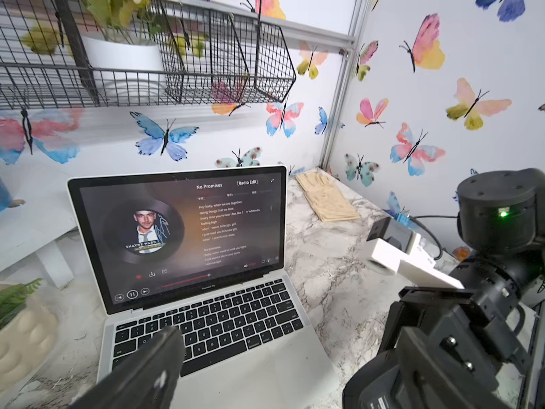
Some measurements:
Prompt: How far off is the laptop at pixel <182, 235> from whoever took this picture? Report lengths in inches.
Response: 14.2 inches

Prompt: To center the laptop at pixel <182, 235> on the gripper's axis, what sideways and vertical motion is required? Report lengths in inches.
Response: left 6.6 inches, down 4.3 inches

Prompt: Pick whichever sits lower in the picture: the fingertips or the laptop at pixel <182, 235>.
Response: the fingertips

